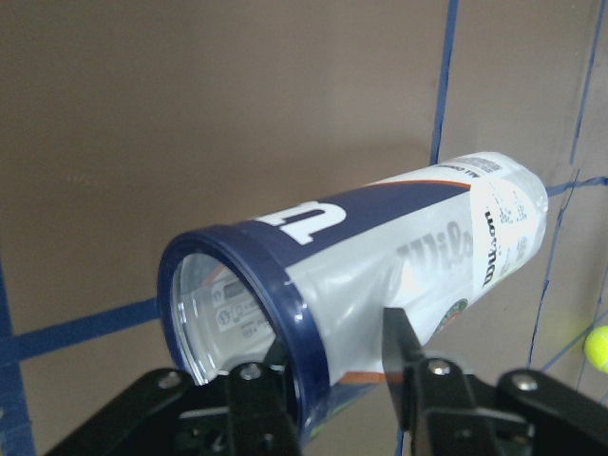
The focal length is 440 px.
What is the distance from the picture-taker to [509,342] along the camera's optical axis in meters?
0.460

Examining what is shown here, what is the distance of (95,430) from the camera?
0.091m

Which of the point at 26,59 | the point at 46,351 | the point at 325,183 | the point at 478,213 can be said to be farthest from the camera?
the point at 325,183

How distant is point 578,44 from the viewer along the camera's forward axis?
38.7cm

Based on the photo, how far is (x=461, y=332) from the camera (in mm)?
377

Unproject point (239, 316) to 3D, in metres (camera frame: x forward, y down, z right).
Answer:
(0.179, 0.036, -0.029)

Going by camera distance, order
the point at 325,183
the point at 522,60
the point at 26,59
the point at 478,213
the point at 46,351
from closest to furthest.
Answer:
the point at 26,59, the point at 46,351, the point at 478,213, the point at 325,183, the point at 522,60

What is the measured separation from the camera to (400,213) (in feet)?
0.541

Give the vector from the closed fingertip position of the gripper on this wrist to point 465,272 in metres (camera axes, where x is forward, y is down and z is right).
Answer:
(0.020, -0.020, 0.050)

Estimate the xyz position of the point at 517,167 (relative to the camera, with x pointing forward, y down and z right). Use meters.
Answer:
(0.233, -0.031, 0.108)

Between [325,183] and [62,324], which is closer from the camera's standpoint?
[62,324]

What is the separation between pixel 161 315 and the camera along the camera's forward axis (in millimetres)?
173

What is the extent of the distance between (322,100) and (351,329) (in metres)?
0.121

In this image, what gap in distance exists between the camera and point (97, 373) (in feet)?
0.572

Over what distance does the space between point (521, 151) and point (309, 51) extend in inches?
9.47

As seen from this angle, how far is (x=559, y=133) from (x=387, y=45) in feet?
0.844

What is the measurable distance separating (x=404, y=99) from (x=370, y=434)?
0.234 meters

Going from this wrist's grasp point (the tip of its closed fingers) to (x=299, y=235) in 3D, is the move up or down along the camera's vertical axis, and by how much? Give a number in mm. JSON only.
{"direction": "up", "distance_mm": 36}

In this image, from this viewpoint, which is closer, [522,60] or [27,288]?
[27,288]

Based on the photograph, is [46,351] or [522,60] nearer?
[46,351]

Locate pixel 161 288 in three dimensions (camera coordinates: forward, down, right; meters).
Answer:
(0.167, 0.023, -0.056)

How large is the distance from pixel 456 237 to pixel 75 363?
154 millimetres

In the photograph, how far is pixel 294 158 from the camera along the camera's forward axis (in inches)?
8.32

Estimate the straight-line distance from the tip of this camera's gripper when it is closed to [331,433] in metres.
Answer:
0.162

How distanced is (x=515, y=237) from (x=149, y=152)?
0.164m

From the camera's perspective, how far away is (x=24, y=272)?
0.486 ft

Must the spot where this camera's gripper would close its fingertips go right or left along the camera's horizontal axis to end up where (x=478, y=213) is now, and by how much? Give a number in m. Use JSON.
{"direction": "right", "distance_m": 0.060}
